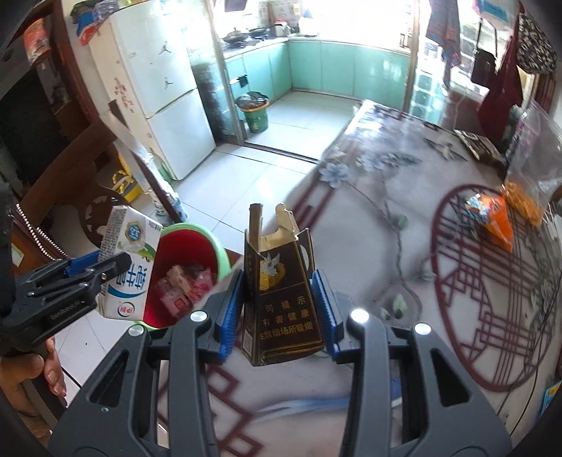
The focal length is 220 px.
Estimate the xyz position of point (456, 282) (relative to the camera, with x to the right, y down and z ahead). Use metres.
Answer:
(0.258, 0.091, 0.228)

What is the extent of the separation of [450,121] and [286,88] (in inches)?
86.74

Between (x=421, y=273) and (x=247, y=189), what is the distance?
131.6 cm

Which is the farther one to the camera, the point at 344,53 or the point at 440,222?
the point at 344,53

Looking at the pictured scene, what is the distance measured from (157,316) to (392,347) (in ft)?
1.659

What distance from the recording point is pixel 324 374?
196 mm

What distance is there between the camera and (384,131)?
459 millimetres

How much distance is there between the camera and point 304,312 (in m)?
0.099

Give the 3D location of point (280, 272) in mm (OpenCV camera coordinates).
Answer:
(0, 26, 106)

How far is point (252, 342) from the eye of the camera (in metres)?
0.098

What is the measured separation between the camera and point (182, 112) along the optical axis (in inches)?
53.34

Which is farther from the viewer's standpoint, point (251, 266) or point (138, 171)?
point (138, 171)

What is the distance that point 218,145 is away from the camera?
6.148 feet

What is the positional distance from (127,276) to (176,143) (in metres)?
1.569

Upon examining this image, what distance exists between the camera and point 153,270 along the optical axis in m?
0.455

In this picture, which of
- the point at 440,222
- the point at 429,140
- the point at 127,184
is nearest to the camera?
the point at 440,222

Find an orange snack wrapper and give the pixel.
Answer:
(492, 221)

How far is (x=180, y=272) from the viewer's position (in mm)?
461
